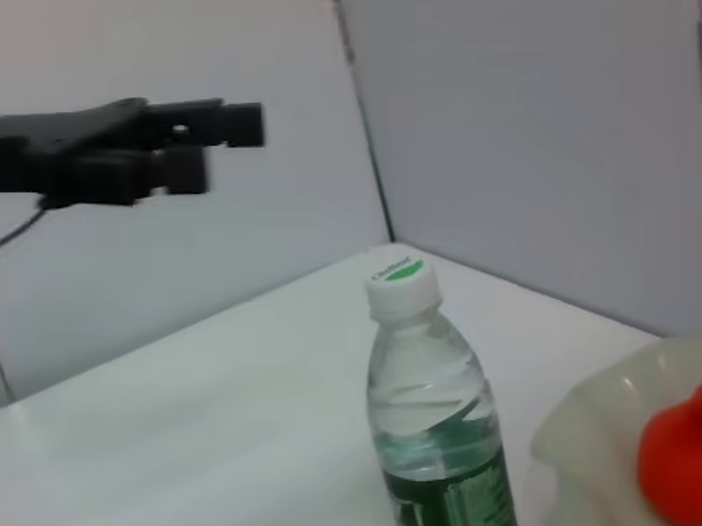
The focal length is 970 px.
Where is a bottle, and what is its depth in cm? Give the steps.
Location: (431, 417)
Edge pixels: (373, 440), (495, 410)
Span in pixels = √((495 - 373)² + (440 - 410)²) = 126 px
Actual span ≈ 5.7 cm
Depth = focal length × actual span / span in pixels = 970 × 5.7 / 126 = 43.9 cm
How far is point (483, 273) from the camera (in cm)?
83.4
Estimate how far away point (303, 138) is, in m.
0.898
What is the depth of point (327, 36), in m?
0.870
